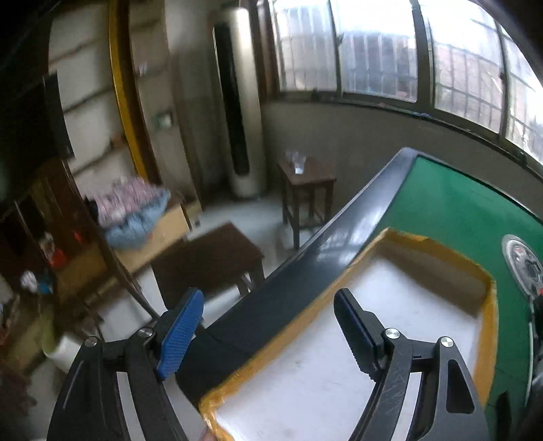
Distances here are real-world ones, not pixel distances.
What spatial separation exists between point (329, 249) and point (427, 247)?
131mm

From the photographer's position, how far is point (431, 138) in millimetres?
904

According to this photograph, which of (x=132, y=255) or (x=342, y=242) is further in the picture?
(x=132, y=255)

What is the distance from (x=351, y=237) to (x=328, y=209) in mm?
934

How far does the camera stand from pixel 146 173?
1.381 meters

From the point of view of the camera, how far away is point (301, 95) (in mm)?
1452

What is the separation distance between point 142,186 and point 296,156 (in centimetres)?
104.3

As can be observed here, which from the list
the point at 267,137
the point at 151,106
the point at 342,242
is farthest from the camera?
the point at 267,137

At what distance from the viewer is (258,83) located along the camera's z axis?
1.442 meters

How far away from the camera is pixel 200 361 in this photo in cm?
15.4

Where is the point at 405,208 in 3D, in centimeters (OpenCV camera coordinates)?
(26.0, -4.8, 33.4)

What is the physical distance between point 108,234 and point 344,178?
165.9 centimetres

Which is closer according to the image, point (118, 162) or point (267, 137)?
point (118, 162)

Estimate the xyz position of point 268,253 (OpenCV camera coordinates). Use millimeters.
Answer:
(5, 125, 1320)

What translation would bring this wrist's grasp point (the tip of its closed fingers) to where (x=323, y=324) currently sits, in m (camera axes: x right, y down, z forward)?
(0.052, 0.050, 0.048)

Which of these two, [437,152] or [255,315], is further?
[437,152]

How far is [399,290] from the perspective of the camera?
7.64 inches

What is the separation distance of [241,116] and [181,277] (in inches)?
51.32

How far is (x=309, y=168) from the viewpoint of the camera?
1.234m

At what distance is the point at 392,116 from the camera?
1024 millimetres

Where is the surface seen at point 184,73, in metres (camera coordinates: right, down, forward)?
(-0.650, -1.243, 1.158)

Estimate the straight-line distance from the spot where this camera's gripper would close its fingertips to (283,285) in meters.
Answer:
0.093

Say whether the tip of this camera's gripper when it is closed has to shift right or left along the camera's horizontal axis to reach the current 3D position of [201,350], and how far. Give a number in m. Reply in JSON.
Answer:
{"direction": "left", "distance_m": 0.061}

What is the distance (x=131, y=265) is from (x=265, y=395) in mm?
1320

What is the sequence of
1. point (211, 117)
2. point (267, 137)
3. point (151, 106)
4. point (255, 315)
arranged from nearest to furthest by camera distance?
point (255, 315) < point (151, 106) < point (211, 117) < point (267, 137)

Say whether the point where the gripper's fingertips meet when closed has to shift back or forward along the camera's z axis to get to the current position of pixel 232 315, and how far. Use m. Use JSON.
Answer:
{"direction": "forward", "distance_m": 0.063}

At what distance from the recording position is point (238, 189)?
5.887 ft
